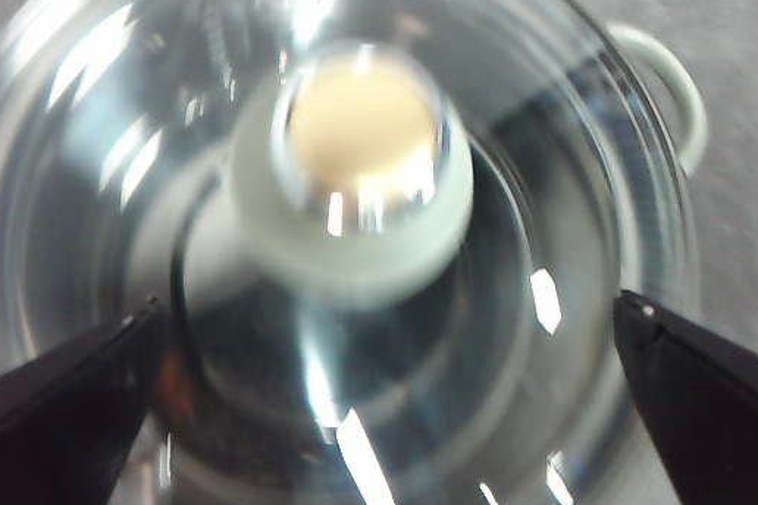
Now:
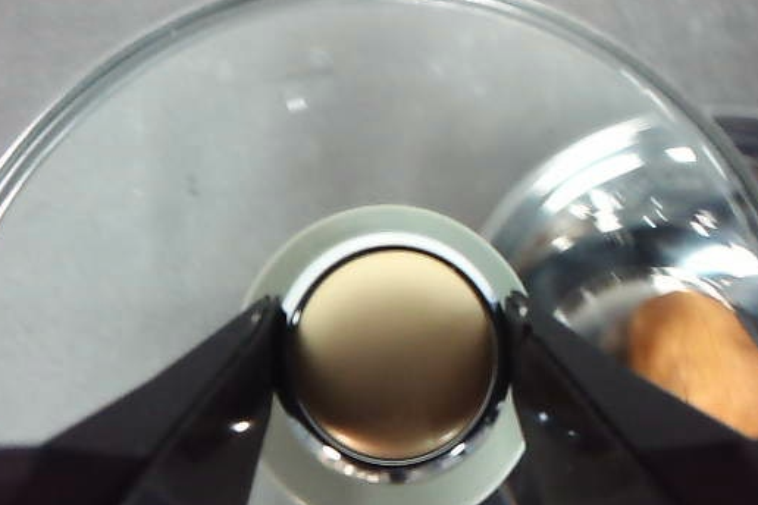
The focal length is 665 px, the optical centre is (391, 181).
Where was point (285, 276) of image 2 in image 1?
moved
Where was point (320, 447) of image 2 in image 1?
moved
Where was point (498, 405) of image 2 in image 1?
moved
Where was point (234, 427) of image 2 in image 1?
on the gripper
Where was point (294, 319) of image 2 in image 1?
moved
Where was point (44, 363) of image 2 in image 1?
out of view
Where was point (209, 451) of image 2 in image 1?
on the gripper
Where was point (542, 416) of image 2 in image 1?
on the gripper
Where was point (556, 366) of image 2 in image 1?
on the gripper
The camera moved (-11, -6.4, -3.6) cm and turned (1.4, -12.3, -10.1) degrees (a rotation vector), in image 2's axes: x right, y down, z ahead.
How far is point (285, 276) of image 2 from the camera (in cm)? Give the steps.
Match in image 1: it moved, so can't triangulate
Depth ~ 13.0 cm
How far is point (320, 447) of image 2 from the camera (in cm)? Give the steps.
Match in image 1: it moved, so can't triangulate
Depth ~ 11.5 cm
